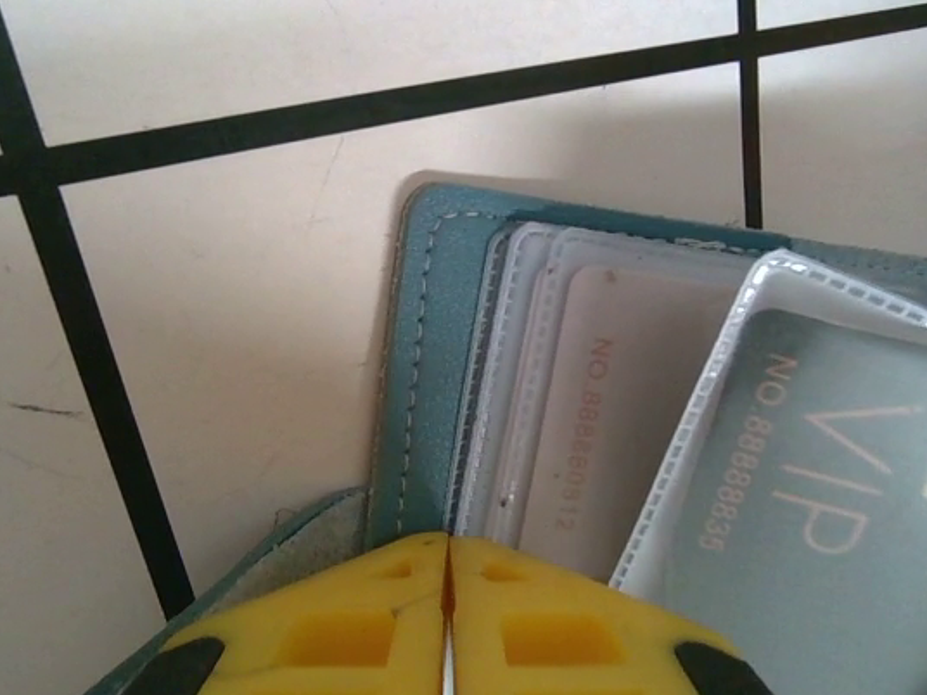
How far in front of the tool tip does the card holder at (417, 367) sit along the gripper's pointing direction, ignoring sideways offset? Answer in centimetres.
0.8 cm
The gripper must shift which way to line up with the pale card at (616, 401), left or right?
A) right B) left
A)
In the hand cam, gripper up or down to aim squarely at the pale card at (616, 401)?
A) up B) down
A)
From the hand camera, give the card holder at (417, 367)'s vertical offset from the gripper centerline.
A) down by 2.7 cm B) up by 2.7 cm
B)
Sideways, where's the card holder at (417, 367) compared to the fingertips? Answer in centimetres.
Left by 0.4 cm
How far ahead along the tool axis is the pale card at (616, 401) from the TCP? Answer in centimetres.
0.8 cm
